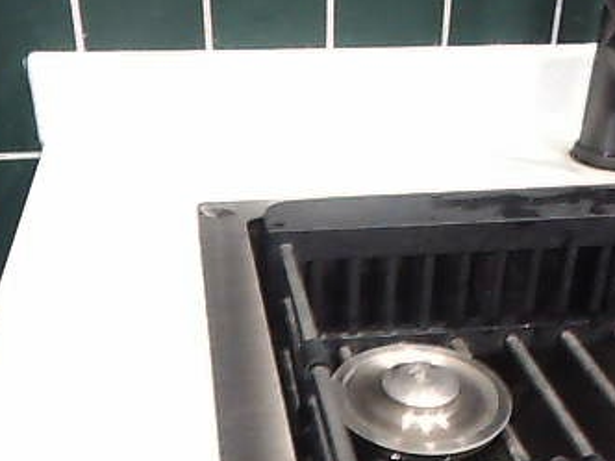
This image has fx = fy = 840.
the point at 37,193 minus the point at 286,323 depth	4 inches.
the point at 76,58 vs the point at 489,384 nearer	The point at 489,384.
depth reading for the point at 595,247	18 inches.
